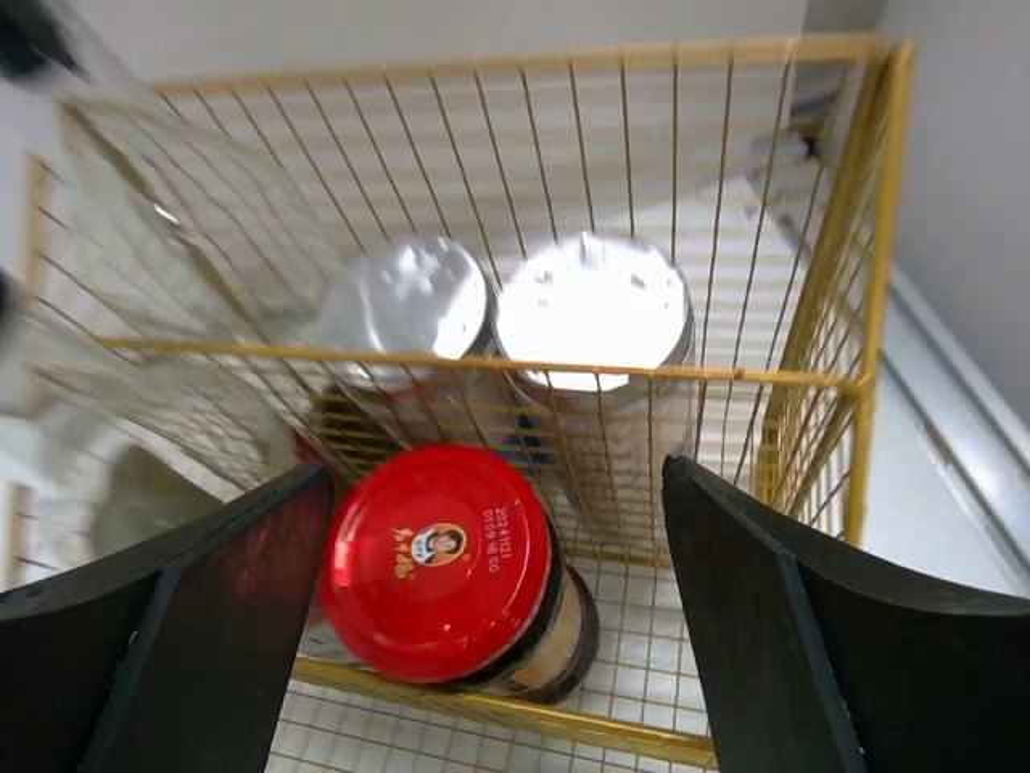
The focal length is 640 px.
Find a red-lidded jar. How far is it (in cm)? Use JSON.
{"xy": [448, 583], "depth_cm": 16.9}
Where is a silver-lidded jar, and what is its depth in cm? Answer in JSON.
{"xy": [599, 301], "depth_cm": 18.7}
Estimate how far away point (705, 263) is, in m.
0.425
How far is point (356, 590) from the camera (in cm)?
17.2
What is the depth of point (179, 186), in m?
0.170
